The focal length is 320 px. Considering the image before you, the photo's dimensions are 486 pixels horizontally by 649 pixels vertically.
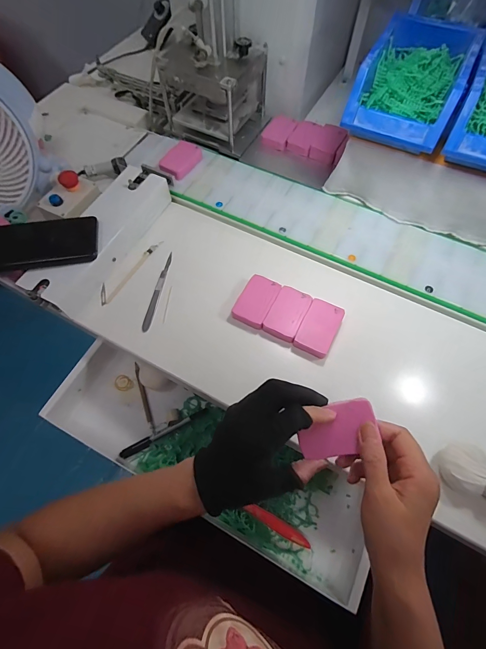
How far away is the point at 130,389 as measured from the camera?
0.518m

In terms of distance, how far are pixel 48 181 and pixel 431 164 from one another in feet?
1.917

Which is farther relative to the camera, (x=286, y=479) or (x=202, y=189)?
(x=202, y=189)

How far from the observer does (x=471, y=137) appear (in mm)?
394

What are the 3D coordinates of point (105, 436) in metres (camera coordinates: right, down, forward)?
(-0.205, 0.167, 0.485)

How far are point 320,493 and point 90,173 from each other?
61.8cm

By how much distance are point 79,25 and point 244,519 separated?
5.231 ft

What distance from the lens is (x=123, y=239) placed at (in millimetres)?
484

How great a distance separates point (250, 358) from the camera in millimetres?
442

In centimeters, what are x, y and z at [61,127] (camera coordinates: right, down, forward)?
(-37.4, -40.5, 66.8)

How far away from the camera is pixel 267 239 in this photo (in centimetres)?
50.1

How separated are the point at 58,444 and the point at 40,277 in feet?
4.275

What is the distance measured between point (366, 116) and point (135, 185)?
344 mm

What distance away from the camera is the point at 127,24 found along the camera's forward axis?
3.610 feet

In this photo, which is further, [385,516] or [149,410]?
[149,410]

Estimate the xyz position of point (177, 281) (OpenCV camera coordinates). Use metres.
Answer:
(-0.097, -0.064, 0.480)

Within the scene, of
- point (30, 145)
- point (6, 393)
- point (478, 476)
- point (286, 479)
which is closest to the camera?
point (286, 479)

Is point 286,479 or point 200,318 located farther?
point 200,318

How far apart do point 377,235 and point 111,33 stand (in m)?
1.248

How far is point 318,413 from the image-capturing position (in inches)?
11.07

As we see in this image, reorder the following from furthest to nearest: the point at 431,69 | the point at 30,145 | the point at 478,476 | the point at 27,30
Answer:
the point at 27,30 → the point at 30,145 → the point at 431,69 → the point at 478,476

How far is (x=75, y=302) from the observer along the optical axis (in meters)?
0.450

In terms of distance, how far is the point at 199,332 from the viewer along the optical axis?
17.82 inches
